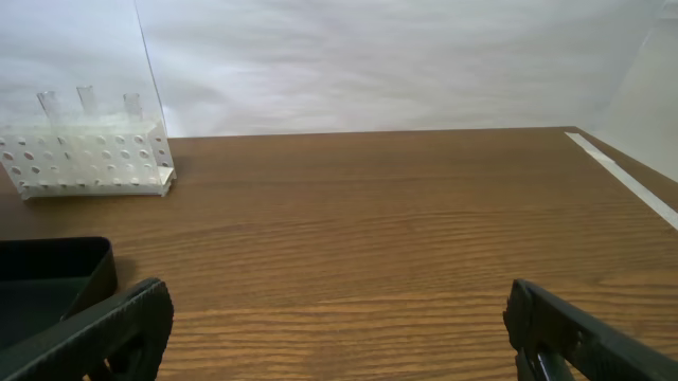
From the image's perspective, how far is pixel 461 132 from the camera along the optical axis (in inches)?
25.55

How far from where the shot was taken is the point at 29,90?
539mm

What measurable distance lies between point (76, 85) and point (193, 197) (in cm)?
30.2

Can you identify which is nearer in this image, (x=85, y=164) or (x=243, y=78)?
(x=85, y=164)

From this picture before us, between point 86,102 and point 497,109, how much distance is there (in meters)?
0.681

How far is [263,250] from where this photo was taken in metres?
0.368

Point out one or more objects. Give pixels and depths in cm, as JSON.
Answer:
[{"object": "rack", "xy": [91, 159], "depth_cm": 41.5}]

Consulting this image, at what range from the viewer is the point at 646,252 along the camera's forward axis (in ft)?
1.237

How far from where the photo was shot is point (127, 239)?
0.375m

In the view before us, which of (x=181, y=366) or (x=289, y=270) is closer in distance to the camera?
(x=181, y=366)

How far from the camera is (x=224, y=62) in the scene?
21.61 inches

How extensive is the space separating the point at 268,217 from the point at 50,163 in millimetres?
272

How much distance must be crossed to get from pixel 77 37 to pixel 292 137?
0.348 meters

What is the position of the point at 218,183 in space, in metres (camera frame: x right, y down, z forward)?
(-0.167, -0.015, 0.478)

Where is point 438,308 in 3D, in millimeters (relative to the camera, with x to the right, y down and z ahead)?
(88, 102, 309)

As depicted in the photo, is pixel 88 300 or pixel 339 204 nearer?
pixel 88 300

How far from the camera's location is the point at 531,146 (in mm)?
607

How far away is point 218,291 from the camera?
1.047 ft
